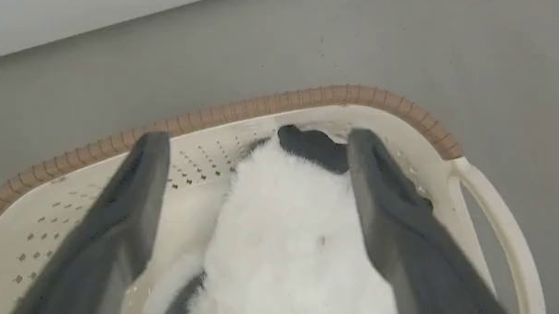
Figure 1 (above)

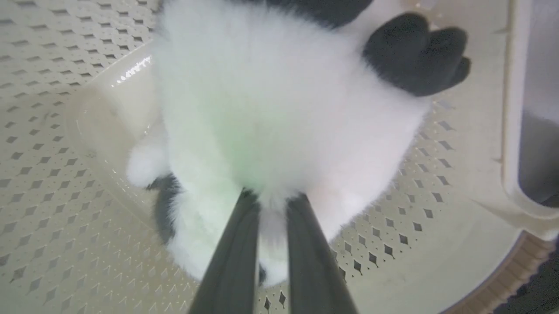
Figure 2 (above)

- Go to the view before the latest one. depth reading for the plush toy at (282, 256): 28 centimeters
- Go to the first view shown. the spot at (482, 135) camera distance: 42 centimeters
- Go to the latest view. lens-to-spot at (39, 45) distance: 12 centimeters
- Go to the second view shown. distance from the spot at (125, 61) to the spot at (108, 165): 10 centimeters
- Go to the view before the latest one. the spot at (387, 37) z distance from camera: 43 centimeters
